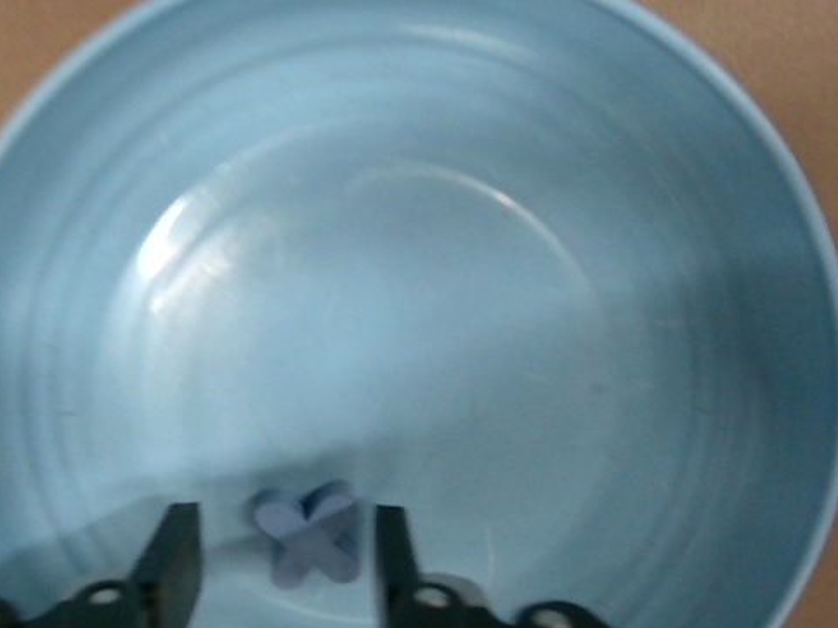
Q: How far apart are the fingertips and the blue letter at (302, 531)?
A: The fingertips are 10 mm from the blue letter at (302, 531).
